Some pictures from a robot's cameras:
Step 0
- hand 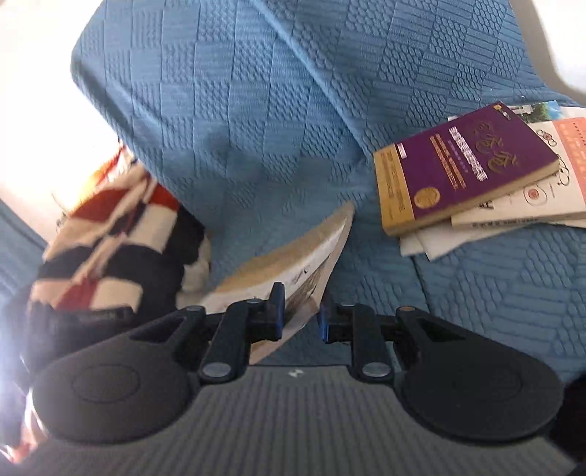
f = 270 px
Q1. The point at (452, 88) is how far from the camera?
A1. 312 millimetres.

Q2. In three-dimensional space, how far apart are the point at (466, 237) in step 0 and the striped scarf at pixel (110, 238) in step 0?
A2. 583 millimetres.

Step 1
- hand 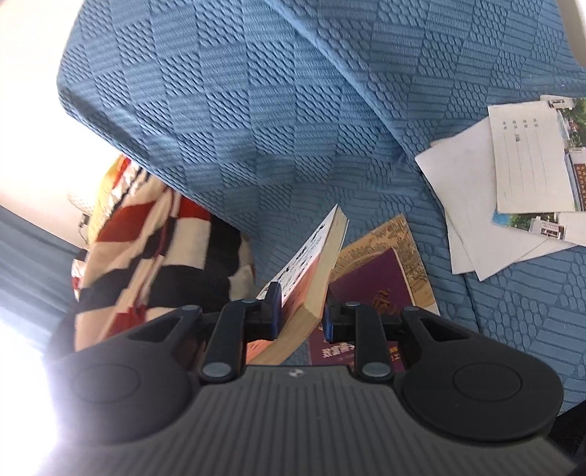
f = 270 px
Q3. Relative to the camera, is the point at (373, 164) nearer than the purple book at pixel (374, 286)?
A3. No.

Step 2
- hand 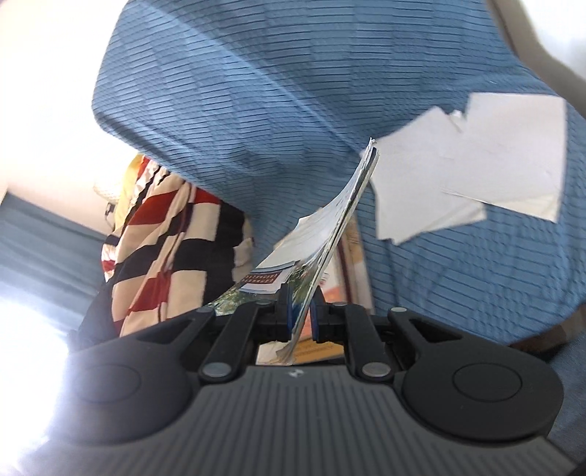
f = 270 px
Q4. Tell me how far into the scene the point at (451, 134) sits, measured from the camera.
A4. 349 millimetres.

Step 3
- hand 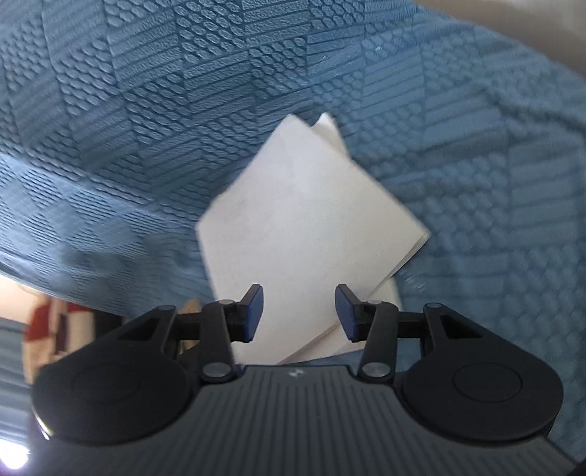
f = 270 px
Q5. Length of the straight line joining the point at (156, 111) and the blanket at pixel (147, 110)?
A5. 10 millimetres.

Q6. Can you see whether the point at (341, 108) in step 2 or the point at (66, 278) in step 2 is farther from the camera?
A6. The point at (66, 278) in step 2.

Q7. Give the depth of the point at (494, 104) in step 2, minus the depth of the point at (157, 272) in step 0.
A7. -131 millimetres.

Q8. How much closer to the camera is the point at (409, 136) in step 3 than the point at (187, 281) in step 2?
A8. 377 millimetres.

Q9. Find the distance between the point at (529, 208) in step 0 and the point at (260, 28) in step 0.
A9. 374 millimetres.

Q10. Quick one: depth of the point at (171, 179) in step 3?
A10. 277 millimetres.

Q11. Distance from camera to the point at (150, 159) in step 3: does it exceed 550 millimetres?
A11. No.

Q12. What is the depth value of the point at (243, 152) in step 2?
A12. 534 millimetres.

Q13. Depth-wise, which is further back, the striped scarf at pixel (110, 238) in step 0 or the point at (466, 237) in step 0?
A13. The striped scarf at pixel (110, 238) in step 0.

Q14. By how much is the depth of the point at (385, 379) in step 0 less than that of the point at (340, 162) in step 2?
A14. 462 millimetres.

